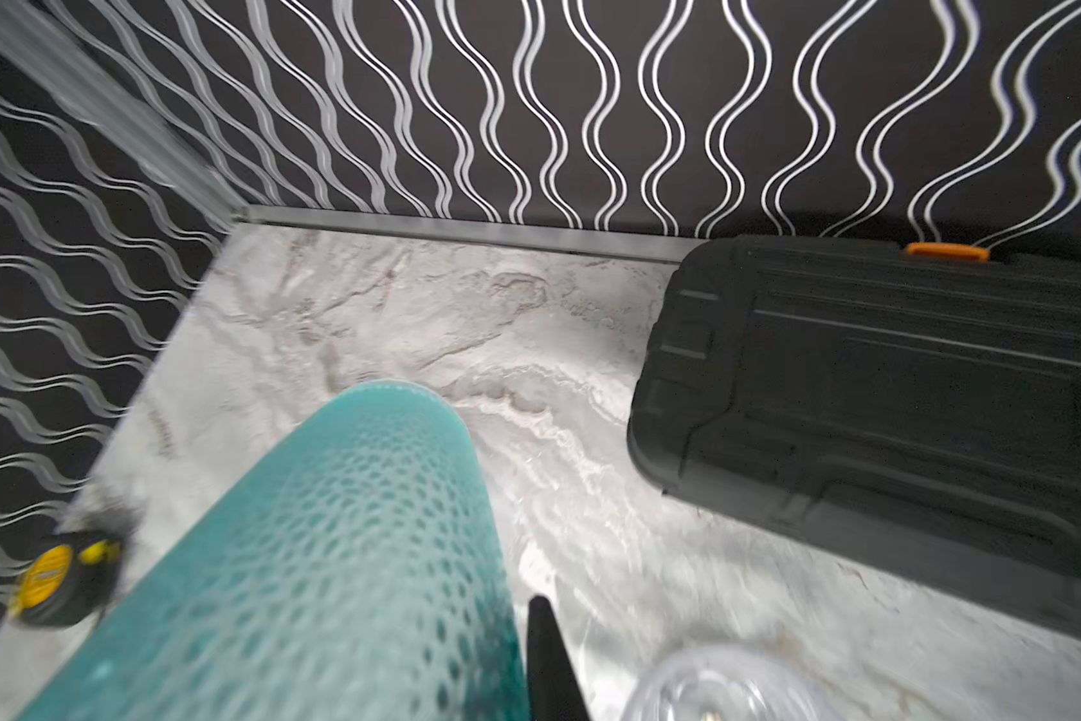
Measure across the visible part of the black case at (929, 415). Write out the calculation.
Physical size ≈ 14.0 cm
Edges: (879, 568), (981, 263)
Size in pixels = √((981 − 879)² + (568 − 263)²) = 322 px
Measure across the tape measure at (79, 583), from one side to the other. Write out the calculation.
Physical size ≈ 7.3 cm
Edges: (31, 564), (110, 595)
Size in pixels = √((110 − 31)² + (595 − 564)²) = 85 px
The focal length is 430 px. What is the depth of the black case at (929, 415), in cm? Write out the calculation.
Distance from the camera = focal length × physical size / size in pixels = 430 × 14.0 / 322 = 18.7 cm
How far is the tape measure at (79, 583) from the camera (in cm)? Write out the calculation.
Distance from the camera = focal length × physical size / size in pixels = 430 × 7.3 / 85 = 36.9 cm
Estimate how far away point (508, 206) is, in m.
0.406
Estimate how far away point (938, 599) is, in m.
0.213
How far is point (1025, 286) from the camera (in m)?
0.193
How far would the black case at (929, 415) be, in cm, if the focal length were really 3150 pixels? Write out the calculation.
Distance from the camera = focal length × physical size / size in pixels = 3150 × 14.0 / 322 = 137.0 cm
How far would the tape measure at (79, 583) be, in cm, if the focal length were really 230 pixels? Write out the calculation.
Distance from the camera = focal length × physical size / size in pixels = 230 × 7.3 / 85 = 19.8 cm
